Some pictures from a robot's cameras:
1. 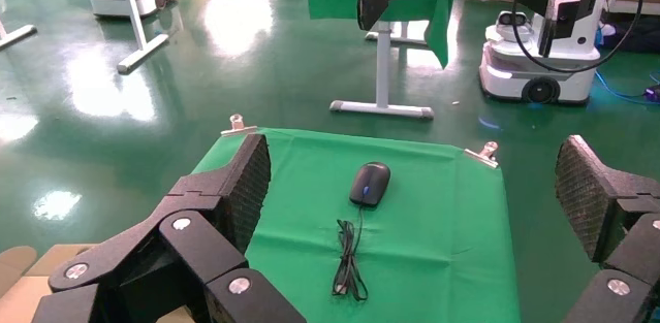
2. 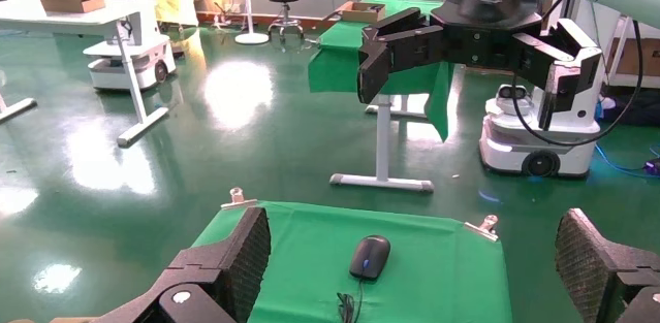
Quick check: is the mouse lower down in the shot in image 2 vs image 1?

yes

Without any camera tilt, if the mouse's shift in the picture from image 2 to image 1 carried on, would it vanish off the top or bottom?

top

